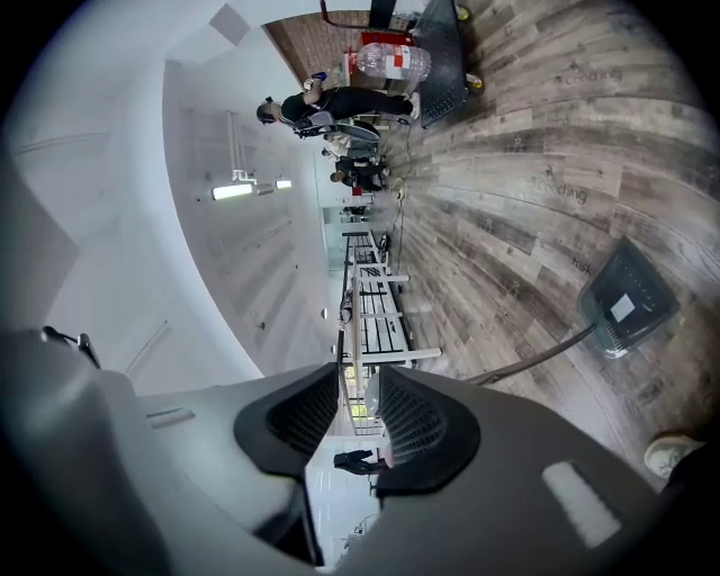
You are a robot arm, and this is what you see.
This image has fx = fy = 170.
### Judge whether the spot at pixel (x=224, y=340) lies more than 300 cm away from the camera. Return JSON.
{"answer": true}

